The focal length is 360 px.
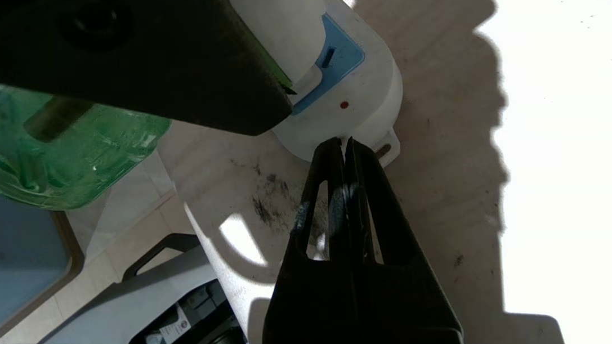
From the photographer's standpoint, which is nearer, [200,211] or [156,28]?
[156,28]

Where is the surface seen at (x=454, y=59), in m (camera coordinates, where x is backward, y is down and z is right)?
(-0.158, -0.050, 0.065)

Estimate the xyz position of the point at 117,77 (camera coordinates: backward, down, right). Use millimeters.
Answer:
(-61, -16, -32)

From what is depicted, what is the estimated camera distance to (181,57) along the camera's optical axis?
0.063 meters

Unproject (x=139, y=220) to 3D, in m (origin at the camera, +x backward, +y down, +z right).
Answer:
(-1.124, 0.149, -0.515)

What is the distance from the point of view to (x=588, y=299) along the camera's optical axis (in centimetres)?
12.1

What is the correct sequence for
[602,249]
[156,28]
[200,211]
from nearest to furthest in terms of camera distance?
1. [156,28]
2. [602,249]
3. [200,211]

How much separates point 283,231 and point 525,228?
9.3cm

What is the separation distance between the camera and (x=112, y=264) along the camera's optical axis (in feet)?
3.633

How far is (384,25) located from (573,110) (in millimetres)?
88

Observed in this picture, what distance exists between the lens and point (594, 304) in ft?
0.394

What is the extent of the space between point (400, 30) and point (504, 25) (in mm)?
45

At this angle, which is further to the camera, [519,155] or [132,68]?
[519,155]

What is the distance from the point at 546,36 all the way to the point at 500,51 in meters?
0.020

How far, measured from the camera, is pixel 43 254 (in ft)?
2.795

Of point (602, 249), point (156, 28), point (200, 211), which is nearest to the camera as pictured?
point (156, 28)

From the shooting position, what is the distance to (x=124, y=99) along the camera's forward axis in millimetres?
65

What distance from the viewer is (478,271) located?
0.434 feet

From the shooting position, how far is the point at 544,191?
5.27 inches

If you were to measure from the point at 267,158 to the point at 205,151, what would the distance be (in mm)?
34

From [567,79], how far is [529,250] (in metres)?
0.072

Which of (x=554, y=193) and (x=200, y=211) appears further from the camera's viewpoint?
(x=200, y=211)

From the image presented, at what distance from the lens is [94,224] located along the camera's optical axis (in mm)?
1172
